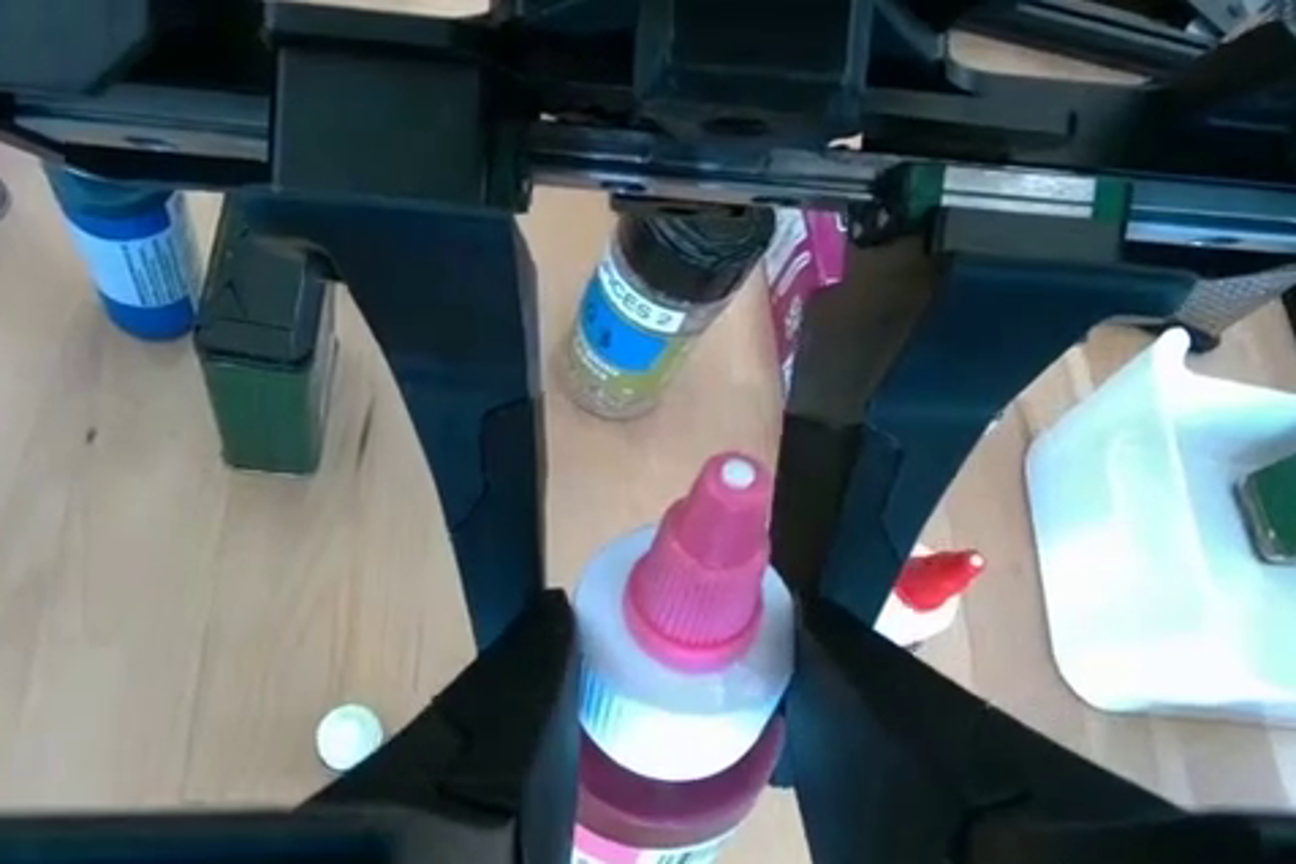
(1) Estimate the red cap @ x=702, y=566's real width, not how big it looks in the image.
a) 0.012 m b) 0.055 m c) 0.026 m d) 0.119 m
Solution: a)
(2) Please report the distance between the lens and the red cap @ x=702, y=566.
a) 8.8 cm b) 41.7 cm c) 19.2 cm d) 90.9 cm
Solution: a)
